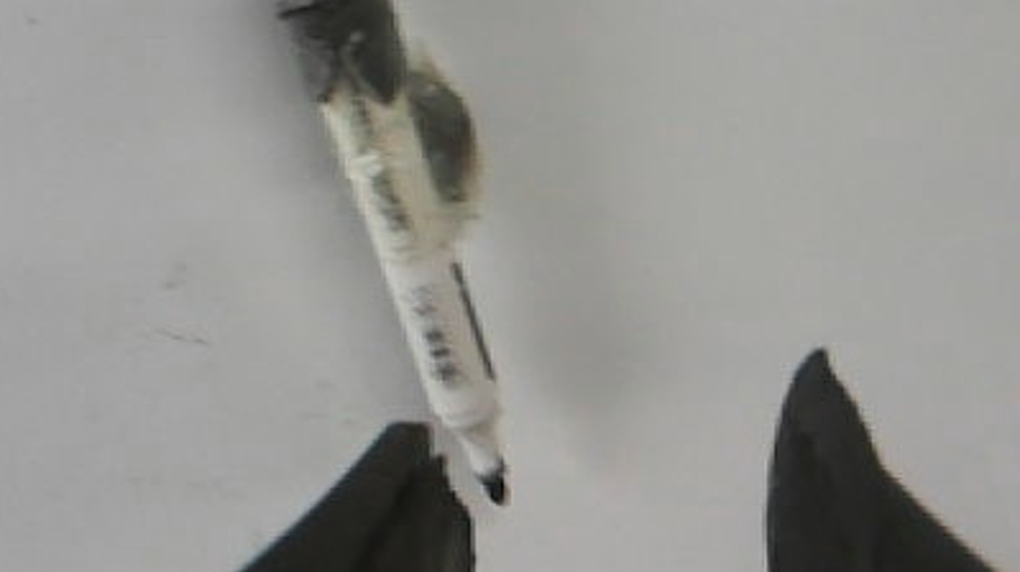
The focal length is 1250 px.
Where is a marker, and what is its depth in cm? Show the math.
Position in the image: (402, 128)
Edges: (357, 205), (477, 159)
Apparent size = sqrt((477 - 357)^2 + (205 - 159)^2) = 129 px
Actual size ≈ 2.7 cm
Distance from the camera = focal length * actual size / apparent size = 1250 * 2.7 / 129 = 26.2 cm
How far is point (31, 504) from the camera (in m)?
0.277
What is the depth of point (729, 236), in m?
0.276
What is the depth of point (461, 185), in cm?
25.6
